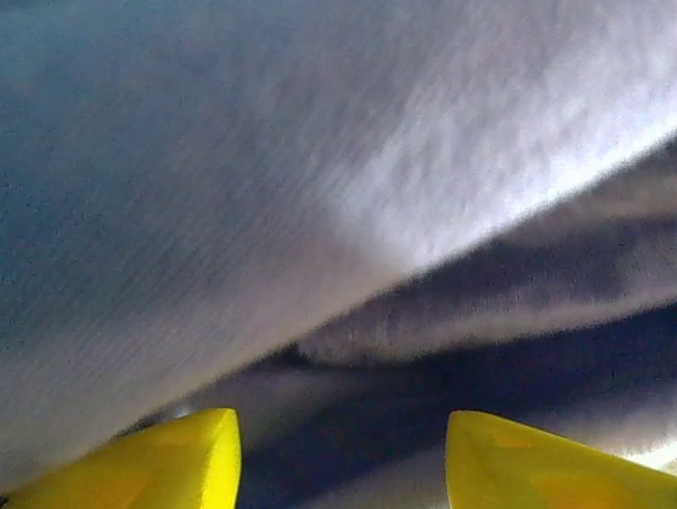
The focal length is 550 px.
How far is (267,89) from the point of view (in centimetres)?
6.2

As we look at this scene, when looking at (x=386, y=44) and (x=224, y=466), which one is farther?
(x=224, y=466)

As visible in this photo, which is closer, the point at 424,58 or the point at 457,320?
the point at 424,58

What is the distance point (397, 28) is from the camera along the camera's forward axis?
63mm

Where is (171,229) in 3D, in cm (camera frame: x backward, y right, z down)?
(-6.1, -1.9, -0.3)

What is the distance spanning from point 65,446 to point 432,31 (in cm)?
6.6

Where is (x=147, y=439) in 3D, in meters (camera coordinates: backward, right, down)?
(-0.078, -0.027, 0.026)

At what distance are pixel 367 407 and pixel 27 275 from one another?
76 millimetres

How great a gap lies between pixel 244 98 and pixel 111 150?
1.6cm

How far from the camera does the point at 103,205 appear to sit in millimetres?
60

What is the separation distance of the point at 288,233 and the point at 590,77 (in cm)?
4.2

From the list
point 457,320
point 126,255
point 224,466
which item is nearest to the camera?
point 126,255

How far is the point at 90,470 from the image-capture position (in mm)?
71

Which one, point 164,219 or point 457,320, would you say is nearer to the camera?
point 164,219

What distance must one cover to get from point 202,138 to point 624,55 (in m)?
0.052

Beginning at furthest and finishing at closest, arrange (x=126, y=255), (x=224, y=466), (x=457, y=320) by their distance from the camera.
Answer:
(x=457, y=320) → (x=224, y=466) → (x=126, y=255)

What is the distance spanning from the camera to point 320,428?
4.42 inches

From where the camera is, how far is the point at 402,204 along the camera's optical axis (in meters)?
0.065

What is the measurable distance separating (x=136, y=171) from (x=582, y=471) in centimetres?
6.7

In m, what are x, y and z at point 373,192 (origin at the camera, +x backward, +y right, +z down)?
(-0.064, 0.004, -0.007)

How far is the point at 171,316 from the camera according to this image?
0.063 metres

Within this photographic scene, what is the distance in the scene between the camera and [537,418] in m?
0.111

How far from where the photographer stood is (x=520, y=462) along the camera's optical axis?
0.073m
